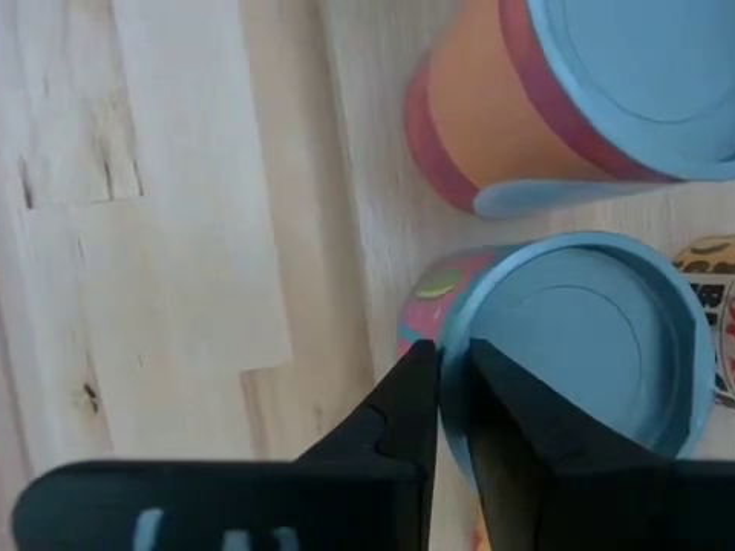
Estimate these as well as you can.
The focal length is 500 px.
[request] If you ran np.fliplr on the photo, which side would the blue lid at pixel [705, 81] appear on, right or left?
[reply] left
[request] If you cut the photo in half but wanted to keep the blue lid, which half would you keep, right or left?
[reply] right
